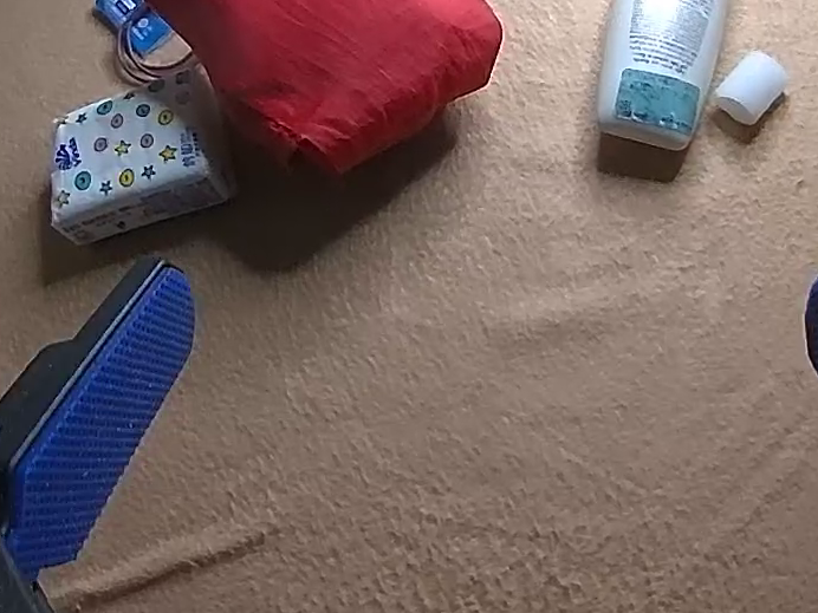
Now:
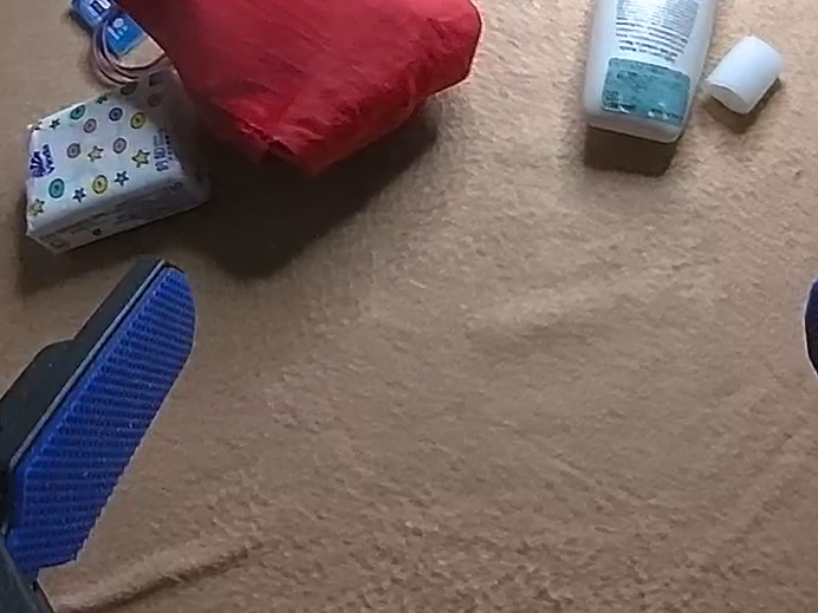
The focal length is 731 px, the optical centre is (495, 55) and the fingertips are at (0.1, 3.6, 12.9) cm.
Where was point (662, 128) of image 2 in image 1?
[672, 136]
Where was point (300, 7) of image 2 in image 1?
[329, 13]
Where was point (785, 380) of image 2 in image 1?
[785, 378]
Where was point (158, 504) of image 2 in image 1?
[175, 491]
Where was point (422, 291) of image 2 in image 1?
[440, 287]
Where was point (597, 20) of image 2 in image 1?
[611, 34]
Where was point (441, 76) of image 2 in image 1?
[462, 82]
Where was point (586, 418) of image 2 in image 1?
[595, 411]
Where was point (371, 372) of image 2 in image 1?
[388, 364]
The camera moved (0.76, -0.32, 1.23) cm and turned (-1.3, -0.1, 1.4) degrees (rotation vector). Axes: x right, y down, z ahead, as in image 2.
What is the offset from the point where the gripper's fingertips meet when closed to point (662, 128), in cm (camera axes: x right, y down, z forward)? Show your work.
Same point in image 1: (672, 136)
Lens distortion: small
Without the rotation = (672, 136) rotated by (1.3, 0.1, -1.4) degrees = (675, 115)
Parallax in x = 675 - 662 = 13 px
Pixels from centre = 675 - 495 = 180 px
Depth = (focal length · move right - pixels from centre · move ahead) / parallax = (731 · 0.76 - 180 · 1.23) / 13 = (555.56 - 221.4) / 13 = 334.16 / 13 = 25.7 cm
Right of the camera = (x - centre x) · depth / focal length = (662 - 495) · 25.7 / 731 = 5.9 cm
Down from the camera = (y - centre y) · depth / focal length = (128 - 55) · 25.7 / 731 = 2.6 cm
From the fingertips = (right, down, depth) - fingertips = (5.9, 2.6, 25.7) - (0.1, 3.6, 12.9) = (5.8, -1.0, 12.8) cm
Between the fingers? no
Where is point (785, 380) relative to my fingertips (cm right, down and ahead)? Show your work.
Same point in image 1: (785, 378)
Lens distortion: large, but it has little effect on this depth
Without the rotation = (785, 378) rotated by (1.3, 0.1, -1.4) degrees = (791, 351)
Parallax in y = 351 - 380 = -29 px
Pixels from centre = 351 - 55 = 296 px
Depth = (focal length · move down - pixels from centre · move ahead) / parallax = (731 · (-0.32) - 296 · 1.23) / (-29) = (-233.92 - 364.08) / (-29) = -598 / (-29) = 20.6 cm
Right of the camera ≈ 9.4 cm
Down from the camera ≈ 10.5 cm
From the fingertips = (right, down, depth) - fingertips = (9.4, 10.5, 20.6) - (0.1, 3.6, 12.9) = (9.3, 6.9, 7.7) cm
Between the fingers? no
